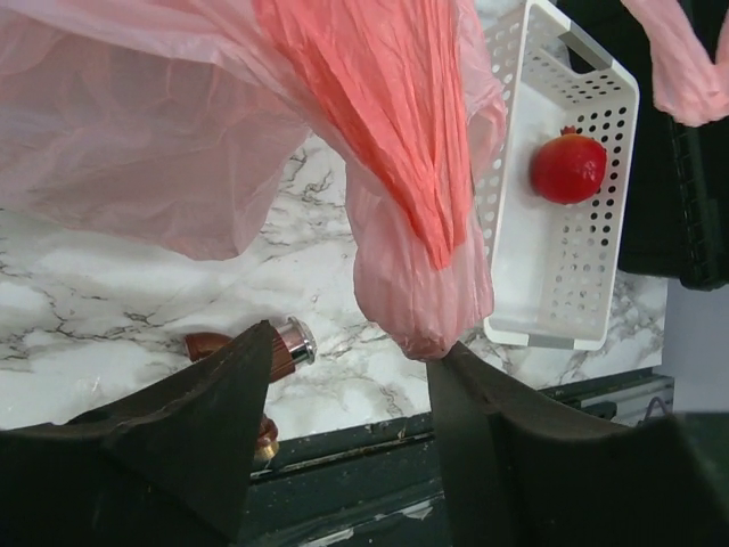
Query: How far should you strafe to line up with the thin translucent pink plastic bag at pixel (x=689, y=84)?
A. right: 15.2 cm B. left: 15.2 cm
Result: A
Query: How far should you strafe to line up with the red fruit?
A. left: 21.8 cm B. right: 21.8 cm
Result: B
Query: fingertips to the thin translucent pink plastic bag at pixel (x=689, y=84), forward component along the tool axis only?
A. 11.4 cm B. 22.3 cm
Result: A
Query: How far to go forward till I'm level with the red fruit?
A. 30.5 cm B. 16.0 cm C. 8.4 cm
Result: A
